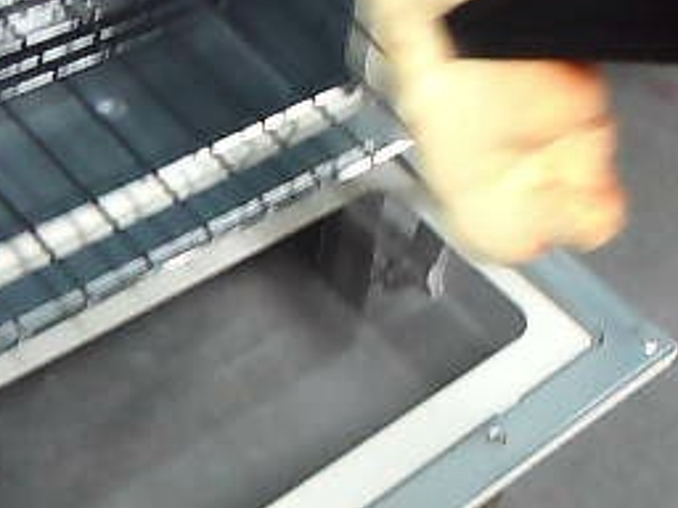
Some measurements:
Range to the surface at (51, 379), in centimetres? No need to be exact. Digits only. 44
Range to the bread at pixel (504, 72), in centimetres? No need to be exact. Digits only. 29
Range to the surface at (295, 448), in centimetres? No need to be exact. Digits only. 43
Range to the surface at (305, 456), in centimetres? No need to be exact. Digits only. 43
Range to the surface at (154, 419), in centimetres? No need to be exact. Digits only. 44
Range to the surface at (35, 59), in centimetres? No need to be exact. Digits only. 50
